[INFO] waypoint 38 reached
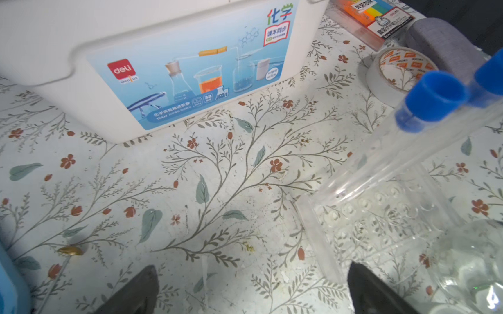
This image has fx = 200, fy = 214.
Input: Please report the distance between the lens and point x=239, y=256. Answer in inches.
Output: 7.6 inches.
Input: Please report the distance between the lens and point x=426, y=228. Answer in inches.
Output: 8.2 inches.
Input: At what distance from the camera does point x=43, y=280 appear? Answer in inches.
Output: 7.1 inches.
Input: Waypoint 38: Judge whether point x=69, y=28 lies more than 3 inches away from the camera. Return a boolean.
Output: True
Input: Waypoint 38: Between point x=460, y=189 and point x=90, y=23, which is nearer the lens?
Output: Point x=90, y=23.
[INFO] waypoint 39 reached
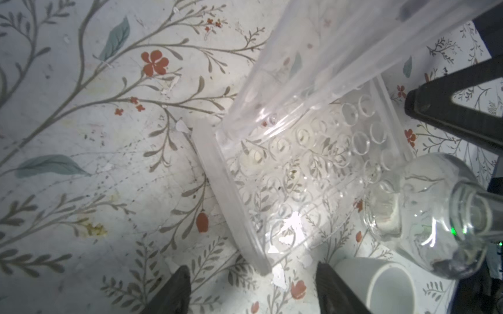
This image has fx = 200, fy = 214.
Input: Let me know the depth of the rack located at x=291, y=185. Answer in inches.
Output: 5.6 inches.
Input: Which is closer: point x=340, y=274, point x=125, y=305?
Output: Point x=125, y=305.
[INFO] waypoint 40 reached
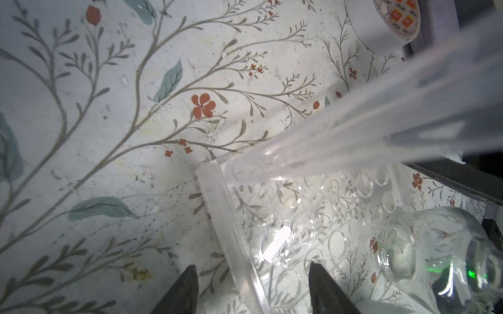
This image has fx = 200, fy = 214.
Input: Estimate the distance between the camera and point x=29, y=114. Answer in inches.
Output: 3.5 inches.
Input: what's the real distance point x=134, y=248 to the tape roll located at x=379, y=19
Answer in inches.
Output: 10.1 inches.
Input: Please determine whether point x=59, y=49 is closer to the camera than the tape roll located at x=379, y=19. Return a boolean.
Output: True
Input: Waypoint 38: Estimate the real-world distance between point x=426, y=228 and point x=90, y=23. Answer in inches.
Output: 13.3 inches.
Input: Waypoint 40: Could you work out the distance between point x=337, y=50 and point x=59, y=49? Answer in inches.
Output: 7.9 inches.
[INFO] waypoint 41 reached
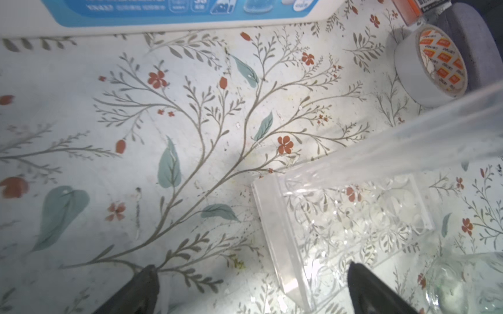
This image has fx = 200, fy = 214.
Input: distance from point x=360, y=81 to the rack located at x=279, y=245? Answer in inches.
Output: 7.2 inches.
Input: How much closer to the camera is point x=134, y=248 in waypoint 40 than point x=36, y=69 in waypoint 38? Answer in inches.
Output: 1.4 inches.
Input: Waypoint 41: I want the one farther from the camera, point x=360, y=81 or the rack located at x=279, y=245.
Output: Point x=360, y=81.
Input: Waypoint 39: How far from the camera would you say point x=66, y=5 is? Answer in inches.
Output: 4.3 inches.
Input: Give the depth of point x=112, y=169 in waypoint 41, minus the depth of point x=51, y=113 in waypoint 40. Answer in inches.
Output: 1.1 inches.
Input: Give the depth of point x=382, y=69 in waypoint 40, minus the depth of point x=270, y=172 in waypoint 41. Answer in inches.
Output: 2.4 inches.
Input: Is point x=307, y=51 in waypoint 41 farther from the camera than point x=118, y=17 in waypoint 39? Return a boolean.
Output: True
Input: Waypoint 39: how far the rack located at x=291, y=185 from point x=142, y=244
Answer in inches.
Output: 3.9 inches.
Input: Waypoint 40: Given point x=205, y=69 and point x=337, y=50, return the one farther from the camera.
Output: Point x=337, y=50.
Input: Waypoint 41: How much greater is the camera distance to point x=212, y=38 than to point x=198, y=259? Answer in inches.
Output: 1.6 inches.
